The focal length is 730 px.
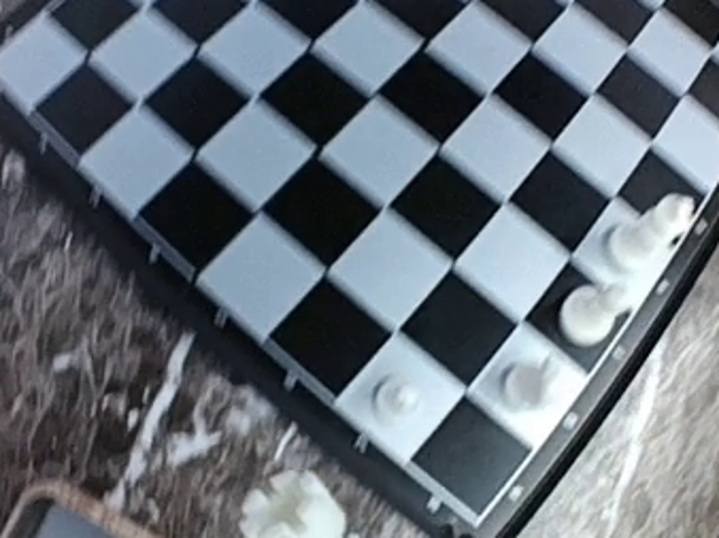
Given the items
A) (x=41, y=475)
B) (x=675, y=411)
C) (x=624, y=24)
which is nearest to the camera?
(x=41, y=475)

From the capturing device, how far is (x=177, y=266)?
0.819 ft

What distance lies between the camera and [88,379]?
0.253 m

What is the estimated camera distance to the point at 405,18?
0.924 ft

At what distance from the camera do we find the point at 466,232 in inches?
10.25

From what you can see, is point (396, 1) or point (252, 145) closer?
point (252, 145)

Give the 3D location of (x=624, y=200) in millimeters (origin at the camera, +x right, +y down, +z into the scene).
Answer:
(102, -25, 269)

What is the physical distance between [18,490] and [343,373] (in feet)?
0.419

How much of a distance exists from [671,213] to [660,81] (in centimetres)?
9.0

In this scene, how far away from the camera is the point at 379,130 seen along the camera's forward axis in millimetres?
268

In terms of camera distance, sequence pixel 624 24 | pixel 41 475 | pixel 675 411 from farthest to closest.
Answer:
pixel 624 24
pixel 675 411
pixel 41 475

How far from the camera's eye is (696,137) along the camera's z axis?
0.916 ft

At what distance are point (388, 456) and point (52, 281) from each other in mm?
139

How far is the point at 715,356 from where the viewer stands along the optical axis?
0.897 feet

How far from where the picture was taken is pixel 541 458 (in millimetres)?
243

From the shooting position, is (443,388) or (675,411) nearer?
(443,388)

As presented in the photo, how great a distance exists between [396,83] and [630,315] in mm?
125

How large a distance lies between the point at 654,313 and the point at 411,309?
92 millimetres

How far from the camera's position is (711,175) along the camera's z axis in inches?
10.83

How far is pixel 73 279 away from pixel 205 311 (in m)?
0.058

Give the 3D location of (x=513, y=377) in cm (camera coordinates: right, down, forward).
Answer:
(5.2, 3.7, 24.4)

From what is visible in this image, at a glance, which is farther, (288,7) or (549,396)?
(288,7)

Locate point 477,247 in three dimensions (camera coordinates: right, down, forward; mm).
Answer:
(42, -7, 259)
